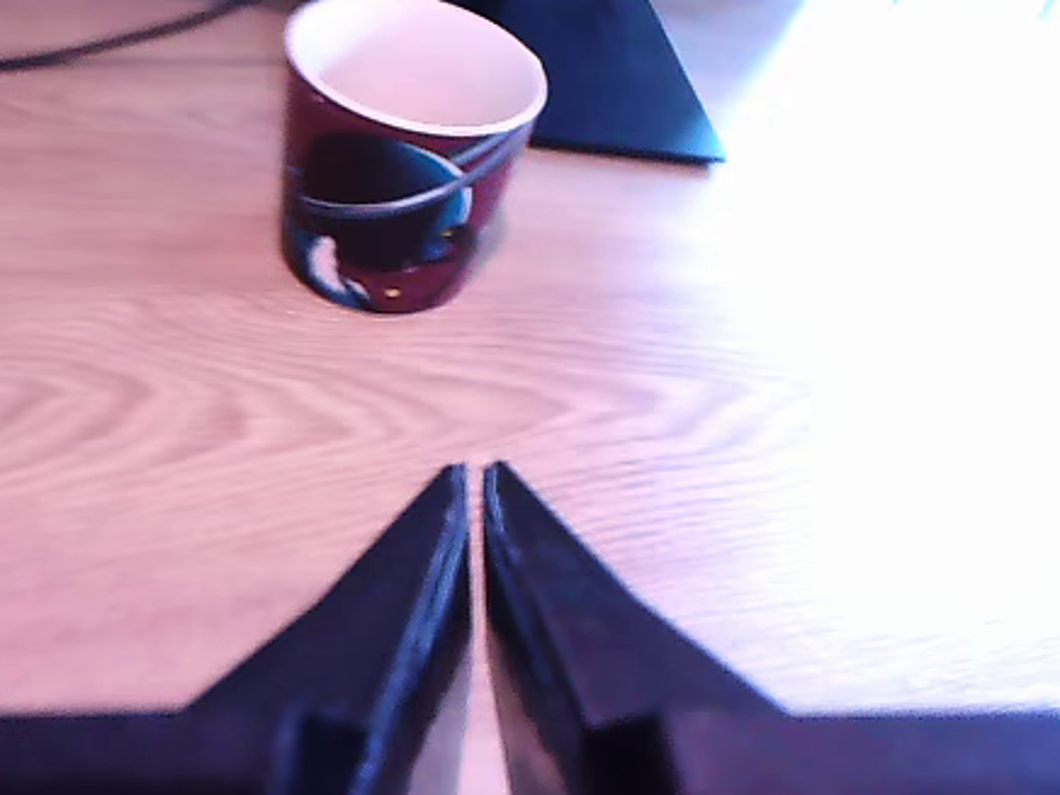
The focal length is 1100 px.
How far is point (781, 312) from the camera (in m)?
0.417
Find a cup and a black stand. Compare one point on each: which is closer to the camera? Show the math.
Cup: pixel (438, 88), depth ~ 38.9 cm
Black stand: pixel (623, 98), depth ~ 50.8 cm
Compare the depths: 38.9 < 50.8
Closer to the camera: cup
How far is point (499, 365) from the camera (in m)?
0.363
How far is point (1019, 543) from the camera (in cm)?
34.8
